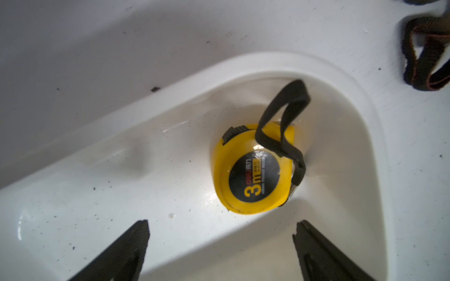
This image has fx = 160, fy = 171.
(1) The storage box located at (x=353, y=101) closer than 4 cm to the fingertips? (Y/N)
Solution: N
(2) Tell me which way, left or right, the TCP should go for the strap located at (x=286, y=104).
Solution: right
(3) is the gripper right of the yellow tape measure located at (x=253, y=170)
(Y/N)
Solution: N
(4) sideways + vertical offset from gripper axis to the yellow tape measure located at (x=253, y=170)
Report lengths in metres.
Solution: 0.020 right / 0.025 up
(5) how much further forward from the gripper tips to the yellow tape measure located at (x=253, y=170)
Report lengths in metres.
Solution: 0.018
